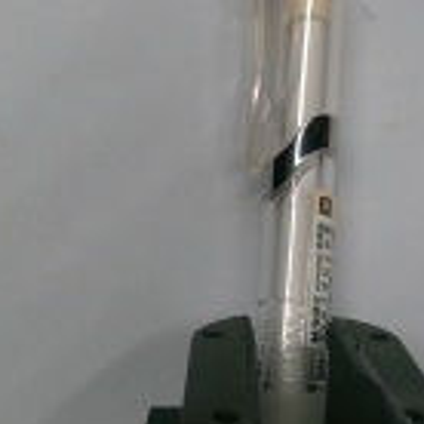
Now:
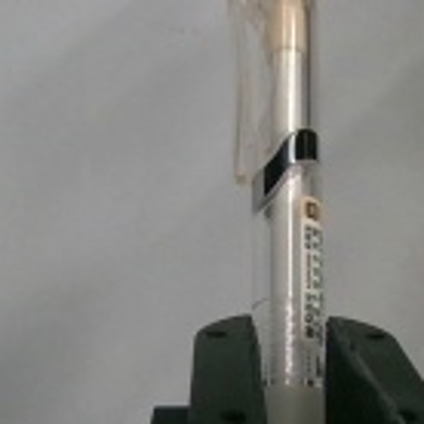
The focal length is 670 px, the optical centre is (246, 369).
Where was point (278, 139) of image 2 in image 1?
moved
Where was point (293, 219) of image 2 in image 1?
moved
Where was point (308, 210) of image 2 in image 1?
moved
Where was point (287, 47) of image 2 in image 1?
moved
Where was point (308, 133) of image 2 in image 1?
moved
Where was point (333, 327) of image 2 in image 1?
on the gripper
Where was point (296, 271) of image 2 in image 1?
moved
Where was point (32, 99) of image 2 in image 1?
out of view
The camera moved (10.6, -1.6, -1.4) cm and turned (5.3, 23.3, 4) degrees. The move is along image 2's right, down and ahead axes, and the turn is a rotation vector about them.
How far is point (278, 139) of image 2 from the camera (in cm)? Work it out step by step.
Match in image 1: it moved, so can't triangulate
Depth ≈ 9.6 cm
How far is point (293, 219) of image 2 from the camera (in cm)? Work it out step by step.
Match in image 1: it moved, so can't triangulate
Depth ≈ 9.6 cm
